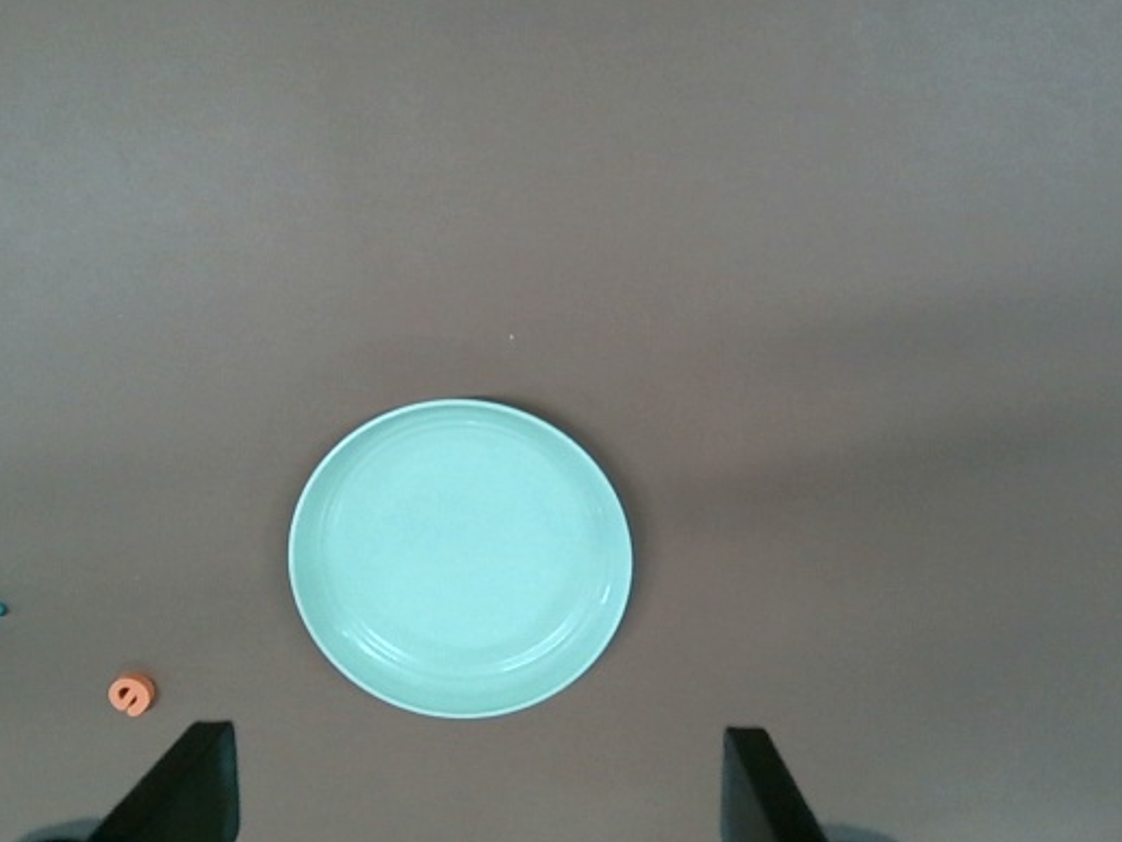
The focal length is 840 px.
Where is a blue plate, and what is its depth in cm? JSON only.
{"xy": [463, 558], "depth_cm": 50.8}
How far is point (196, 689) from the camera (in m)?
0.536
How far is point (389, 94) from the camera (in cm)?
44.4
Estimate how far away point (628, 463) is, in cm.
49.7
